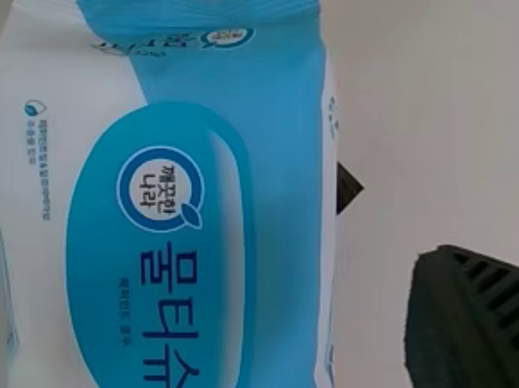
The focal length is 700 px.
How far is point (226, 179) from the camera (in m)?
0.155
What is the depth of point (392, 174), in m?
0.207
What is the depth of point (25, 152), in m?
0.159
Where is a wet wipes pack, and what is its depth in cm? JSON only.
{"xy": [165, 120], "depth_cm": 15.5}
